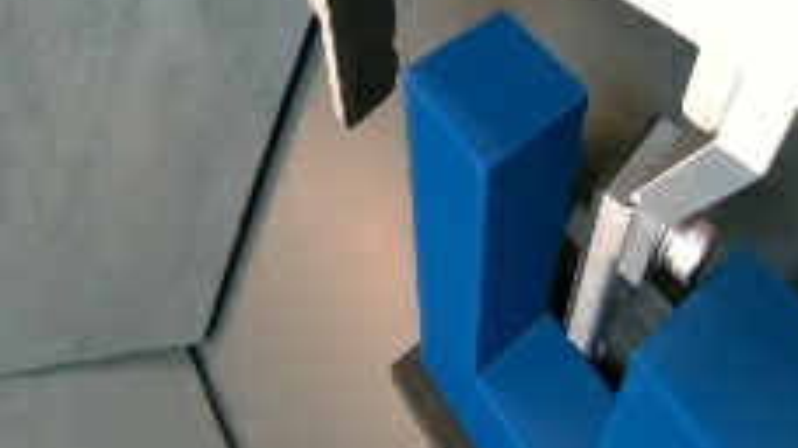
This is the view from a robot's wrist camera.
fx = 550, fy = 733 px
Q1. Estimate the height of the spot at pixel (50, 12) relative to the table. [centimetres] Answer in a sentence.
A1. Its height is 9.1 cm.

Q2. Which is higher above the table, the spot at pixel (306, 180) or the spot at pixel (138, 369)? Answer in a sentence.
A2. The spot at pixel (138, 369) is higher.

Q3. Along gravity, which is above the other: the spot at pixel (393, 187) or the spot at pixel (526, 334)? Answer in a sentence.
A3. The spot at pixel (526, 334) is higher.

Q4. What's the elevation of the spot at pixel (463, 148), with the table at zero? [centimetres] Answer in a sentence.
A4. Its height is 9.5 cm.

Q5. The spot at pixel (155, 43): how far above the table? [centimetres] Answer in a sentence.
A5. It's 5.5 cm up.

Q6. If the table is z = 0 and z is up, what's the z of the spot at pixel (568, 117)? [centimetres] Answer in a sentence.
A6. It's 7.6 cm up.

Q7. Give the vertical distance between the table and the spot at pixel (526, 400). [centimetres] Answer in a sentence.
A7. Its height is 4.7 cm.

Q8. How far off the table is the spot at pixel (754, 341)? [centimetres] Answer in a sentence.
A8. It's 8.2 cm up.

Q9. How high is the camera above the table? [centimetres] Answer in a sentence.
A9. The camera is at 18.8 cm.

